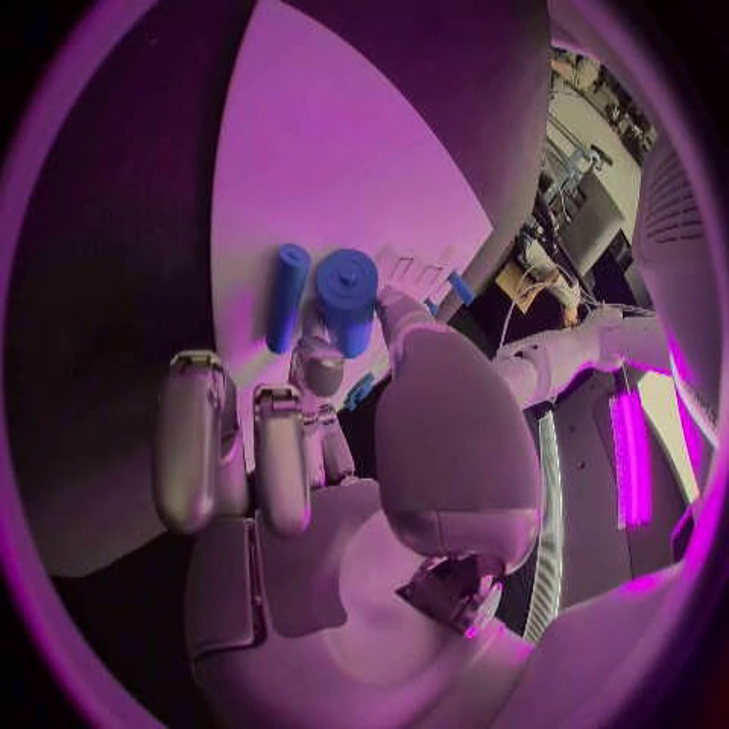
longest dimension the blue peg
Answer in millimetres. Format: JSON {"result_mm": 47}
